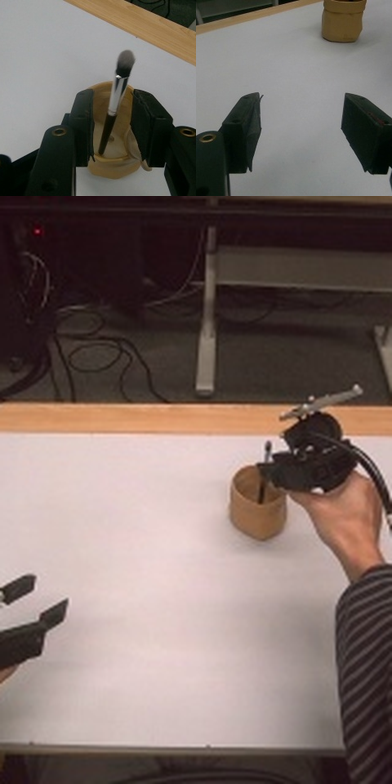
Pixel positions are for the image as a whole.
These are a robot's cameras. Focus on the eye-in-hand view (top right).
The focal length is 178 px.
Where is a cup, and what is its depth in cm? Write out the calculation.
Pixel: (343, 20)
Endpoints: (322, 21), (362, 21)
Apparent size = 362 - 322 = 40 px
Real size: about 7.5 cm
Depth = focal length * real size / apparent size = 178 * 7.5 / 40 = 33.4 cm
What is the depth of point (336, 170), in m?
0.18
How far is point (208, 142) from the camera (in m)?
0.07
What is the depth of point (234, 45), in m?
0.36
